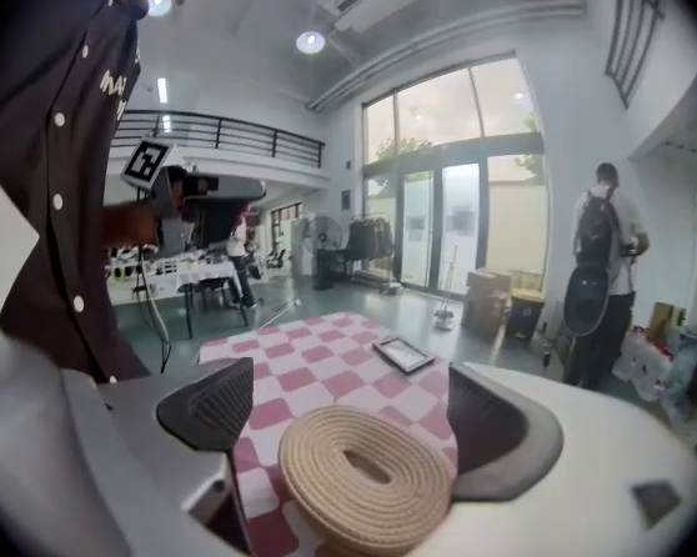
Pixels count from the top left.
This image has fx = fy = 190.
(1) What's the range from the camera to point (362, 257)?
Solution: Approx. 367.3 centimeters
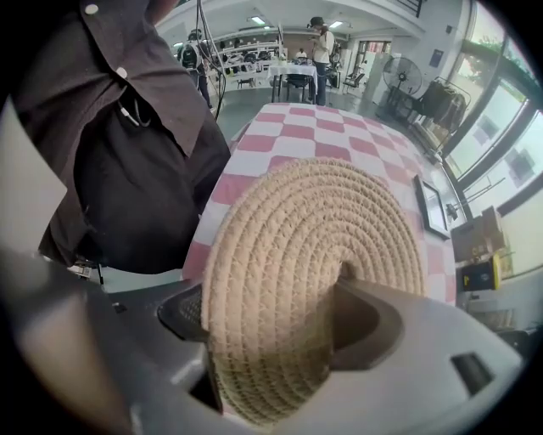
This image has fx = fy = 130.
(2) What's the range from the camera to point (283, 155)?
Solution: Approx. 24.0 centimeters
